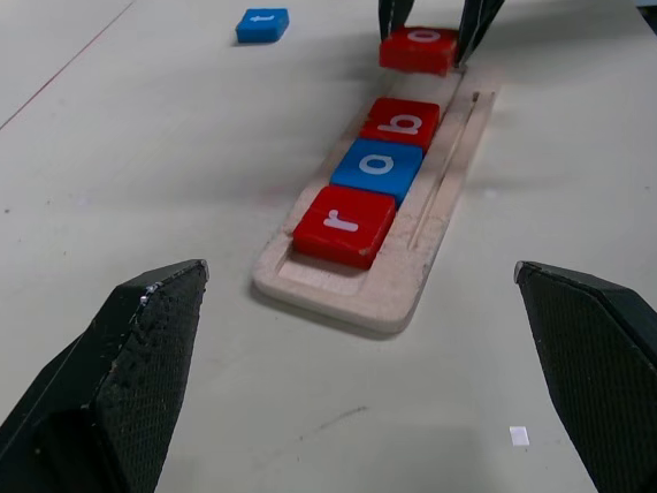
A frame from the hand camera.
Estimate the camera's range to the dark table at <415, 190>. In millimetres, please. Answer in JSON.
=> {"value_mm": null}
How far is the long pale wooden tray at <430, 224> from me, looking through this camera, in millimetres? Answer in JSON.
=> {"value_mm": 184}
